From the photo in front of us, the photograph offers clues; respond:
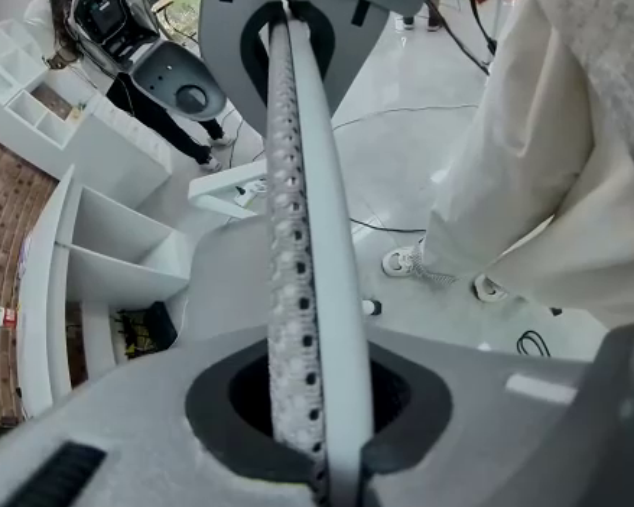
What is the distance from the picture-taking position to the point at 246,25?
0.205 feet

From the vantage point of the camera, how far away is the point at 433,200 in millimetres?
856

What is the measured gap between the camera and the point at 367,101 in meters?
1.076

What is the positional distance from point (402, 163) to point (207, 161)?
1196 millimetres

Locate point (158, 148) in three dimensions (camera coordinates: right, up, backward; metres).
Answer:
(-1.295, 0.805, -1.383)

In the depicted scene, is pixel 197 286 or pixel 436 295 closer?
pixel 197 286

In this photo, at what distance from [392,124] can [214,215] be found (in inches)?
44.55

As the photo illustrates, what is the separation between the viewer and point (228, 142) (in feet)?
4.348

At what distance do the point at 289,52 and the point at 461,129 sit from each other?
120.2 cm

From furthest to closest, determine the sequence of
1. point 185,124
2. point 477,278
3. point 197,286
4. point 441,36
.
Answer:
1. point 185,124
2. point 441,36
3. point 477,278
4. point 197,286

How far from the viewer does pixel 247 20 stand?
6.1cm

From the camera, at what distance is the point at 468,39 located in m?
0.963

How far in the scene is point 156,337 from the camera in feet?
3.498

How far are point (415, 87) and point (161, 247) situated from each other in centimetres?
182.4

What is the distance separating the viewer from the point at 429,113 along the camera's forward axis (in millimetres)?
945

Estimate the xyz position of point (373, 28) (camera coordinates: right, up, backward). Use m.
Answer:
(0.030, 0.110, -0.072)

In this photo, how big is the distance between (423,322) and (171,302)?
4.224 feet

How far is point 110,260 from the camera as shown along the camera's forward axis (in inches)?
26.61

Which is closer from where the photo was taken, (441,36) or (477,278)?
(477,278)

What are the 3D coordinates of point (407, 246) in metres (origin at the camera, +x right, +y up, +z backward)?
(0.366, 0.022, -0.850)

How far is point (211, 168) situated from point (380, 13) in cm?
149.6

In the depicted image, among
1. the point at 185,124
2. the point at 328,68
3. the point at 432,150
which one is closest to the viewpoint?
the point at 328,68

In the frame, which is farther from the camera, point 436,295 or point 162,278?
point 162,278
